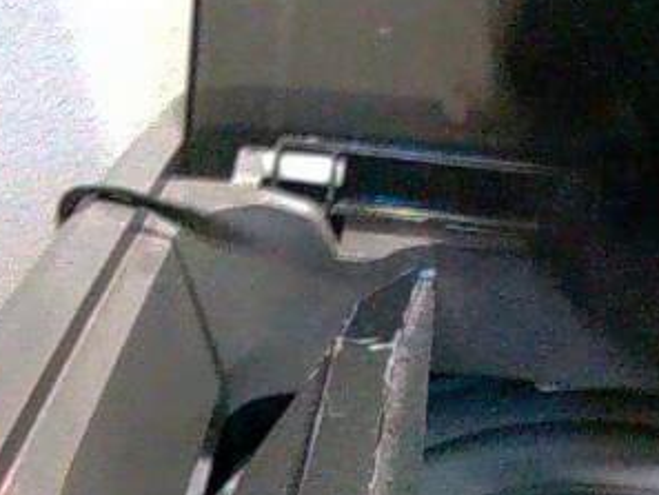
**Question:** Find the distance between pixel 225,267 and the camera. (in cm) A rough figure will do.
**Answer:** 34 cm.

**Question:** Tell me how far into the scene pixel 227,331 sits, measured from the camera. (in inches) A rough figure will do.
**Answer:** 14 in.

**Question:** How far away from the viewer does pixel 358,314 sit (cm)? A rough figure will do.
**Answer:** 10 cm.

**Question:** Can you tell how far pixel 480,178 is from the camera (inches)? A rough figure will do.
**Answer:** 15 in.

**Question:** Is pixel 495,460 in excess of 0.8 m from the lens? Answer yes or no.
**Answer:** No.

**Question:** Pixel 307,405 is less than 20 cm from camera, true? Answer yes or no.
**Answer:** Yes.

